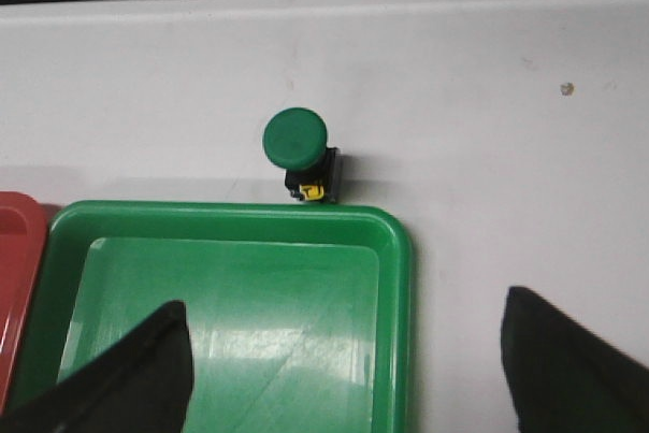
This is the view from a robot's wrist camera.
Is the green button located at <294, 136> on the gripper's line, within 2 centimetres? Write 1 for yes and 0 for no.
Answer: 0
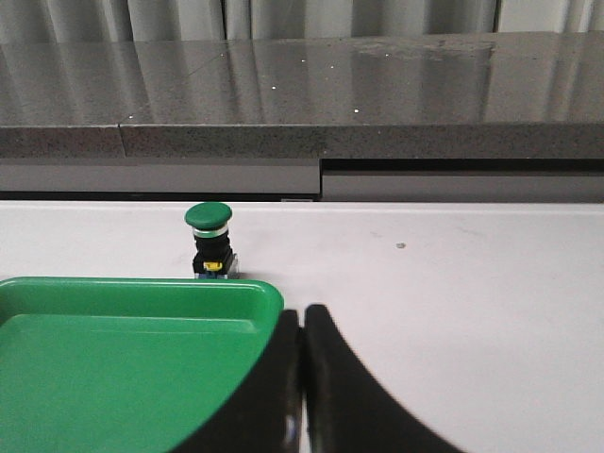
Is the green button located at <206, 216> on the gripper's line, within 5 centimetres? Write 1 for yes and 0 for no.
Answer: 0
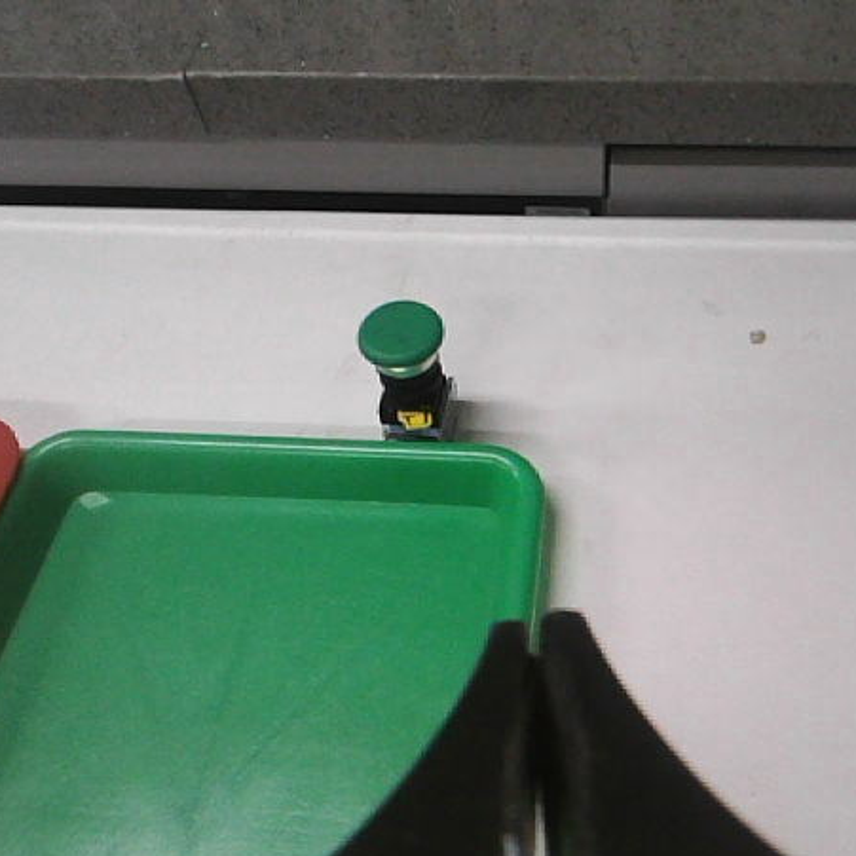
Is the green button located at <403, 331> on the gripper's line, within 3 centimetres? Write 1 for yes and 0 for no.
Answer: 0
